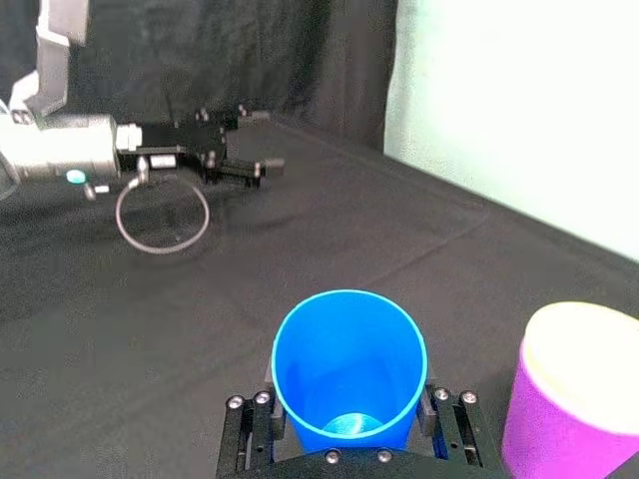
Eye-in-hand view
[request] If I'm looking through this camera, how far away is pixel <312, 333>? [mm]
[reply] Around 180 mm.
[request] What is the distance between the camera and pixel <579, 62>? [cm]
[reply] Around 59.8 cm.
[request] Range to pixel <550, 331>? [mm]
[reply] Around 186 mm.
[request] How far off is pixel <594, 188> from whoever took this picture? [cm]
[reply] Around 63.4 cm.
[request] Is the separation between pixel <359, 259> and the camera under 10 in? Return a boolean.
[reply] False
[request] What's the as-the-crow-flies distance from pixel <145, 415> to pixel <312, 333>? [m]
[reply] Around 0.151 m.
